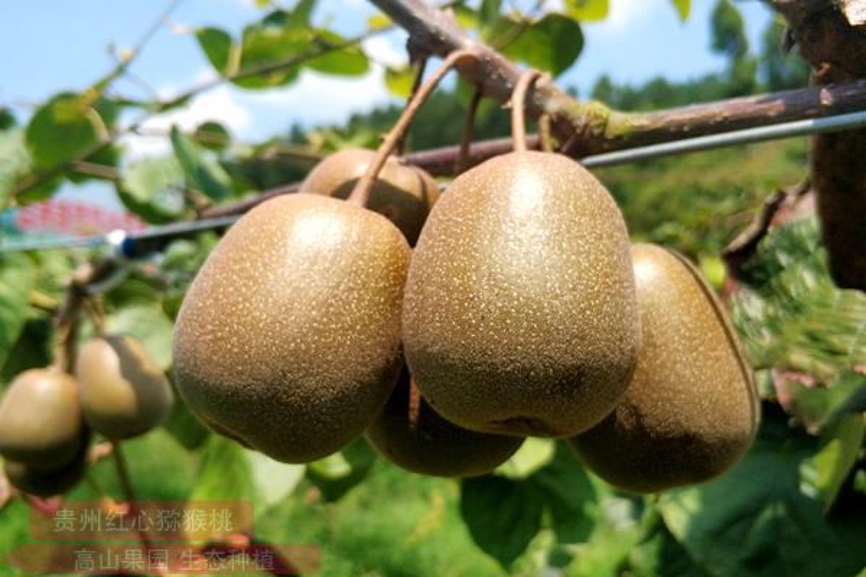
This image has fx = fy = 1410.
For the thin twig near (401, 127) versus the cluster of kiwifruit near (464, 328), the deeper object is the thin twig.
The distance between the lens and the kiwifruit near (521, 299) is 29 cm.
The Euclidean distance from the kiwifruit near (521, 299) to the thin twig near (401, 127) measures 8 cm.
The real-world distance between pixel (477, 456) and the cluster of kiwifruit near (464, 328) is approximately 5 cm.
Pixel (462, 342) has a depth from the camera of 30 cm.
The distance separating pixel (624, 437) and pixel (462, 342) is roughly 6 cm.
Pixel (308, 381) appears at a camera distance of 31 cm.
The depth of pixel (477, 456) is 34 cm.
